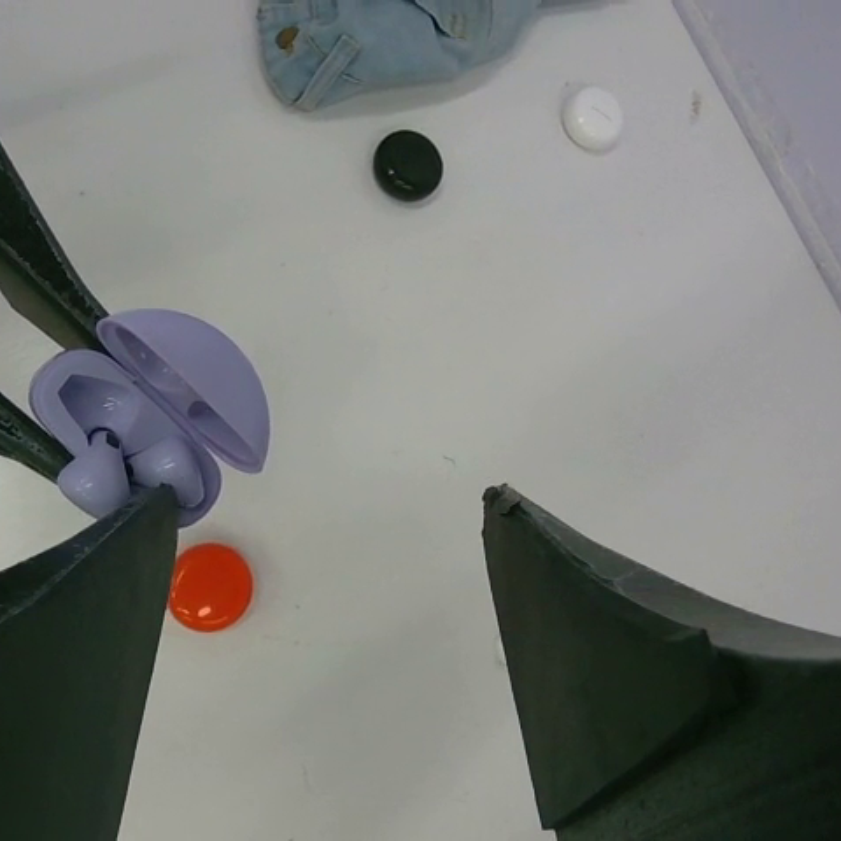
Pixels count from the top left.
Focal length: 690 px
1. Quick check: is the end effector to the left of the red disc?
no
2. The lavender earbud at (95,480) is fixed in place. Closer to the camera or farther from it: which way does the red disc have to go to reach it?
closer
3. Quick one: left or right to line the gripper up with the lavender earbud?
left
